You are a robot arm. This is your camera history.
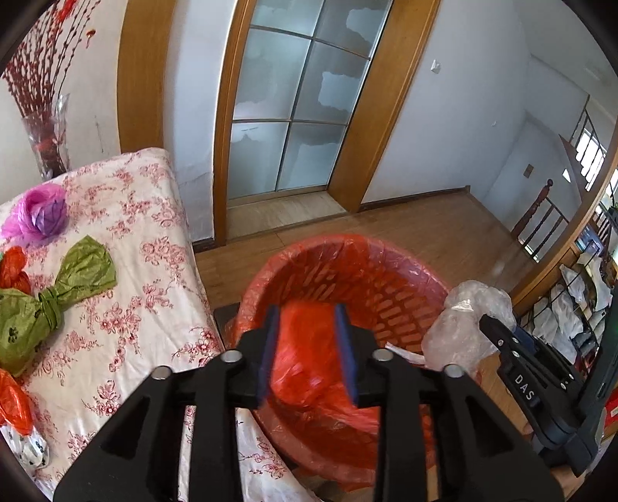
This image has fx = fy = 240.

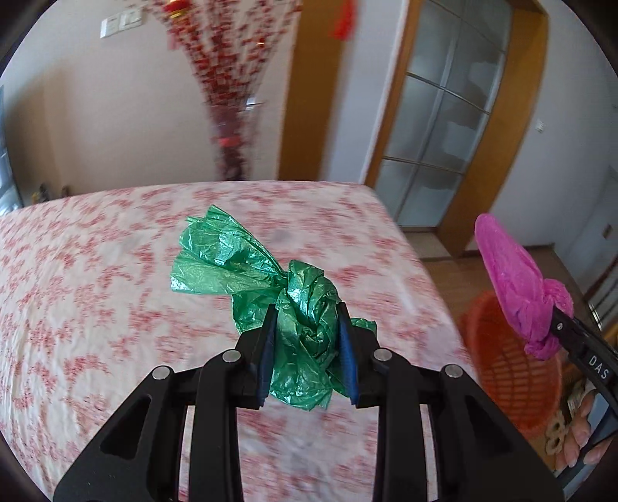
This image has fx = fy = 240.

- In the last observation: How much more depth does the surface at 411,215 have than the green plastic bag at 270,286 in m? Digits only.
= 1.488
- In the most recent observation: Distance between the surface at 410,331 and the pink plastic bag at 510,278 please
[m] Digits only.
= 0.148
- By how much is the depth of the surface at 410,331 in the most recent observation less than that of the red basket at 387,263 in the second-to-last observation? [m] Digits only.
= 0.063
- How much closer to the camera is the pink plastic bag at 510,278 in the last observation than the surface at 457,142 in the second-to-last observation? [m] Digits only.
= 1.740
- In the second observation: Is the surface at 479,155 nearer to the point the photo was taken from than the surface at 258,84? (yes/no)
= no
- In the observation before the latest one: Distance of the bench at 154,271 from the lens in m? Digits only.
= 0.189
